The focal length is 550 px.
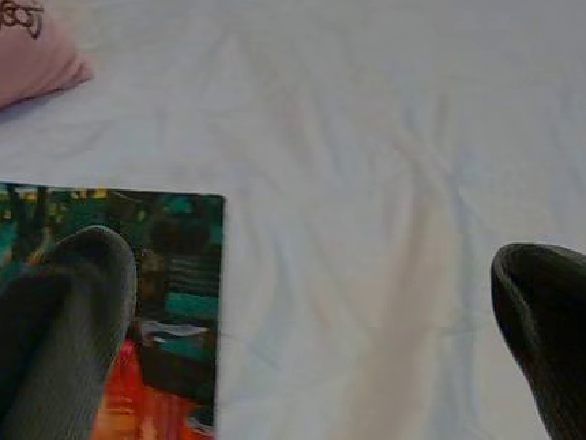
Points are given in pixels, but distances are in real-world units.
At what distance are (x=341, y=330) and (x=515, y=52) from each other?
1.248ft

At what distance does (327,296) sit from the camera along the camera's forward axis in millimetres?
267

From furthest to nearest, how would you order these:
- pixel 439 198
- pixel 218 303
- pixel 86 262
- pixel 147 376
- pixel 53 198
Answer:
pixel 439 198, pixel 53 198, pixel 218 303, pixel 147 376, pixel 86 262

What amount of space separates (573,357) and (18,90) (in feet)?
1.237

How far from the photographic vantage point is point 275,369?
0.233 meters

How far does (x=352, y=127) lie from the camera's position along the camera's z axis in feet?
1.285

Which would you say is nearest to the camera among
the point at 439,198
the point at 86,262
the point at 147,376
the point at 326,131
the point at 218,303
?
the point at 86,262

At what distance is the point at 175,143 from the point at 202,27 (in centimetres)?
20.9

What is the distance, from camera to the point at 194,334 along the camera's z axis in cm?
23.7

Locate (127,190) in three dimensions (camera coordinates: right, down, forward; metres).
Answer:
(-0.092, -0.016, 0.301)

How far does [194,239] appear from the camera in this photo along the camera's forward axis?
280 mm

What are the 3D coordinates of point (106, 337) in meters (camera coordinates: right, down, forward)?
(-0.030, 0.019, 0.088)

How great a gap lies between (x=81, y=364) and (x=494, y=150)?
1.159 ft

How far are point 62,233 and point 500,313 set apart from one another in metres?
0.228

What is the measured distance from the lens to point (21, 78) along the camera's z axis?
360mm

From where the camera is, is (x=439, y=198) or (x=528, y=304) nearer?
(x=528, y=304)

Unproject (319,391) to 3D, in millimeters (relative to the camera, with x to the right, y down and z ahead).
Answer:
(11, 70, 228)

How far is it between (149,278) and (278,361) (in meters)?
0.073

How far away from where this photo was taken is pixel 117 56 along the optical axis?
45.9 centimetres

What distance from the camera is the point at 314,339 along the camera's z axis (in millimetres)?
247

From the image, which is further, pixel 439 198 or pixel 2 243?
pixel 439 198

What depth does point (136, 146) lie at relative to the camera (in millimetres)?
354

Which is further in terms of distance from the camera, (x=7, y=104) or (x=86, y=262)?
(x=7, y=104)
